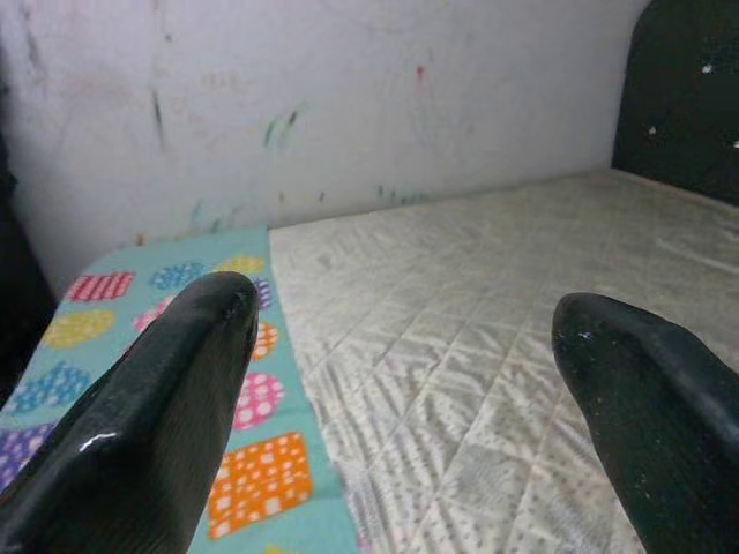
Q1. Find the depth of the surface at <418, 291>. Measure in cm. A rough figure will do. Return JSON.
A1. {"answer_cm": 98}

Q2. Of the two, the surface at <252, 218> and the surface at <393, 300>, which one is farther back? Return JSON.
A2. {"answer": "surface at <252, 218>"}

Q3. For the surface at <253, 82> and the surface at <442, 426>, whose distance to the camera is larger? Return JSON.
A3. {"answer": "surface at <253, 82>"}

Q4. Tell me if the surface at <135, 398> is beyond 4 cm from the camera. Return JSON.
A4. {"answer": true}

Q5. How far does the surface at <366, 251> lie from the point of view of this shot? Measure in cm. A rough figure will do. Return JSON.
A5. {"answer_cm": 118}

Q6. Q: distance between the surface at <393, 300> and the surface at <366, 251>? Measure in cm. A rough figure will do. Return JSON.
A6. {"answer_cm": 26}

